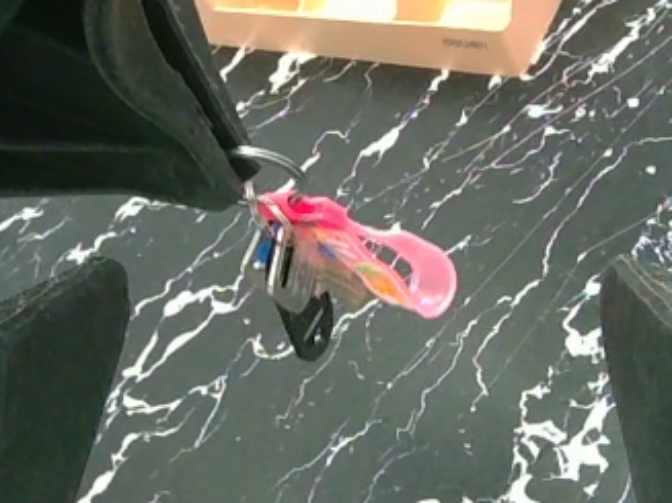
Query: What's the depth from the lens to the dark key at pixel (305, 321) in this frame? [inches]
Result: about 9.5in
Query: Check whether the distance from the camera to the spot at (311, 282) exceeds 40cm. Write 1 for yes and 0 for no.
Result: 0
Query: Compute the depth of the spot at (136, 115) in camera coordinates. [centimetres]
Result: about 16.7cm
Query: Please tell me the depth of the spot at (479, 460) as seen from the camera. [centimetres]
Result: about 37.7cm
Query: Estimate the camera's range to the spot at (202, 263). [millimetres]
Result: about 526mm
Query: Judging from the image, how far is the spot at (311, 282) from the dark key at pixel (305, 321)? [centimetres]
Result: about 1.4cm
